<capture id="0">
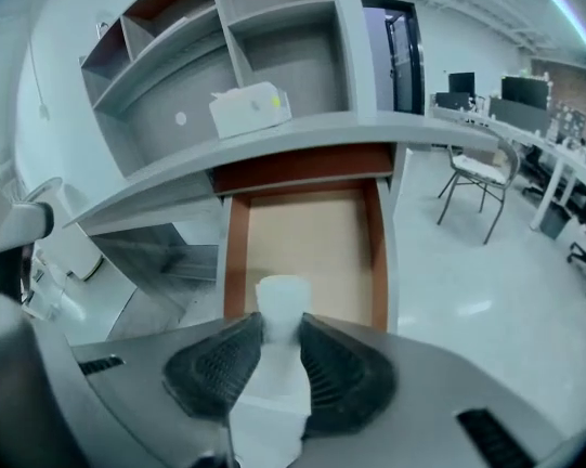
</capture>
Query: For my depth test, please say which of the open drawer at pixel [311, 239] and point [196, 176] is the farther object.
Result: open drawer at pixel [311, 239]
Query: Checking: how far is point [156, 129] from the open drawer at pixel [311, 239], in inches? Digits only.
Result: 28.7
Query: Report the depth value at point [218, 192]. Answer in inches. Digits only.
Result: 7.1
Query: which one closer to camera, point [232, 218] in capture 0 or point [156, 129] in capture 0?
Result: point [232, 218] in capture 0
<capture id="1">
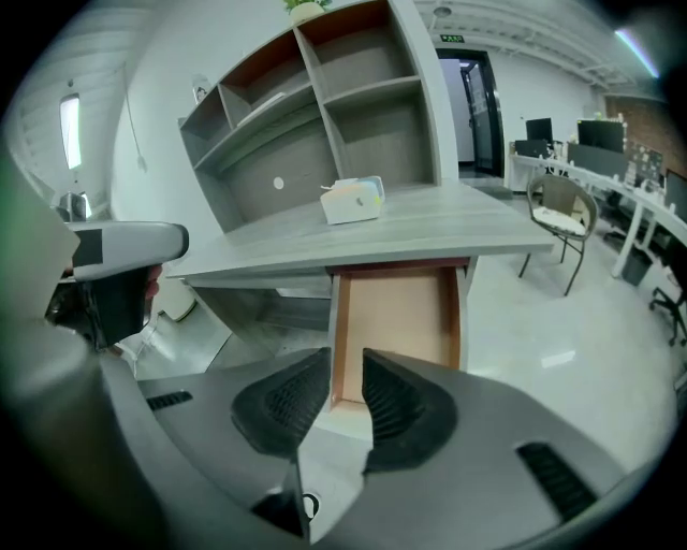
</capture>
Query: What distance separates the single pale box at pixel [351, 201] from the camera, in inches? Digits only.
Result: 9.0
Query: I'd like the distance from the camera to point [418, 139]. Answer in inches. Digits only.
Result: 14.5
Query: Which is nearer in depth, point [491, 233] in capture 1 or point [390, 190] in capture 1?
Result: point [491, 233] in capture 1
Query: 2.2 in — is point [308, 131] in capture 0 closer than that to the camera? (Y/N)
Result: N
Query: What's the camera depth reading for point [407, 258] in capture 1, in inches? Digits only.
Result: 6.0
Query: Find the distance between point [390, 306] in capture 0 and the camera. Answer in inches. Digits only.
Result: 5.4
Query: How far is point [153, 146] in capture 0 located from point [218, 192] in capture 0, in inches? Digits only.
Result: 26.1
